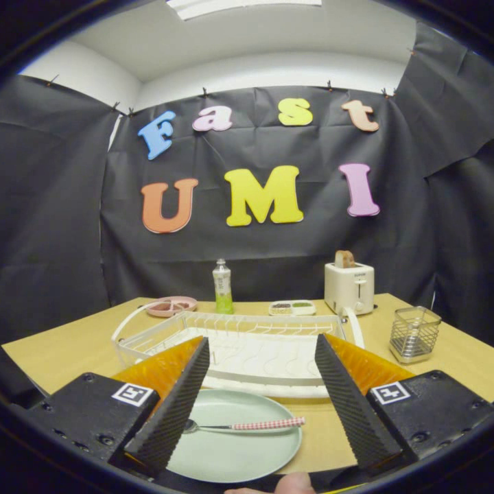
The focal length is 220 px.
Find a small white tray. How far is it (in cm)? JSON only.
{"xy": [292, 308], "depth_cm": 73.6}
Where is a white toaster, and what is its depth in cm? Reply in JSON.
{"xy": [349, 287], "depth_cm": 61.3}
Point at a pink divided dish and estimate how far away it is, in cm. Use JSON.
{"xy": [169, 305], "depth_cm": 79.0}
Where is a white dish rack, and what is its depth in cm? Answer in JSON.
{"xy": [231, 339], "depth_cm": 50.7}
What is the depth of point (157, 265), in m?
1.008
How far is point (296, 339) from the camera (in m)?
0.487
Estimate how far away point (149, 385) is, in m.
0.076
